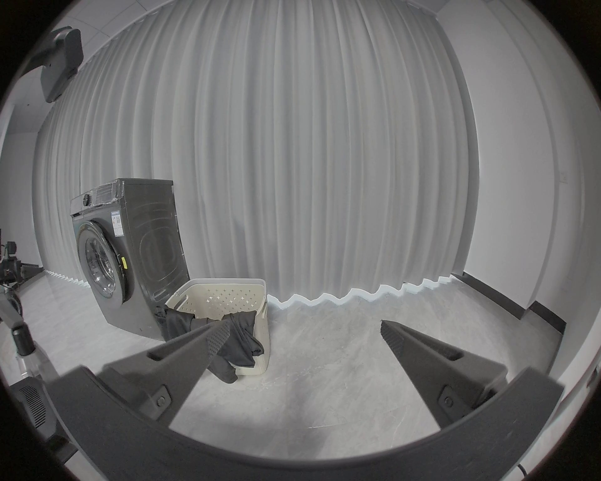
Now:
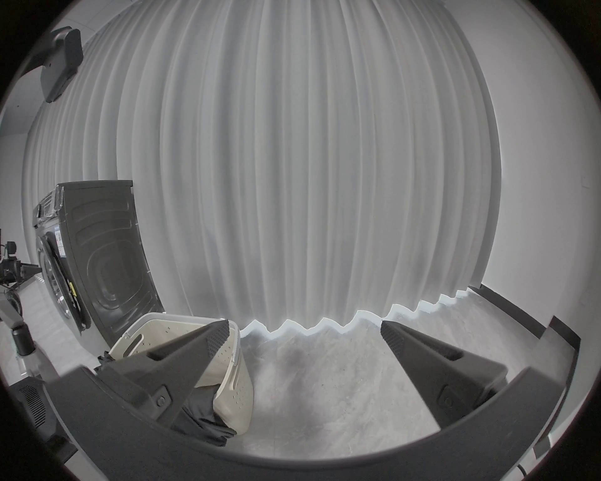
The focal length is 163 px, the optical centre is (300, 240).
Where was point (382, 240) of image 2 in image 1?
[368, 229]
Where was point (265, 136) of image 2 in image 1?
[281, 152]
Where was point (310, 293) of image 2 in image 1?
[313, 269]
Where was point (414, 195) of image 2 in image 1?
[393, 194]
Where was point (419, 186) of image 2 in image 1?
[398, 188]
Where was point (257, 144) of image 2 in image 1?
[276, 159]
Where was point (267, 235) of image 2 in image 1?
[282, 223]
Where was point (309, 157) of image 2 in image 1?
[312, 168]
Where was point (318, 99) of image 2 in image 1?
[319, 124]
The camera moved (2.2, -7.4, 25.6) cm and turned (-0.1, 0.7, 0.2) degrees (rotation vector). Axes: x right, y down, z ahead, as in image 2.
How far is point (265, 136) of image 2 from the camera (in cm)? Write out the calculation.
Match in image 1: (281, 152)
Lens distortion: too large to triangulate
Depth by eye ≈ 55.4 cm
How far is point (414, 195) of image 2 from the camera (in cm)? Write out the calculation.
Match in image 1: (393, 194)
Lens distortion: too large to triangulate
Depth by eye ≈ 68.5 cm
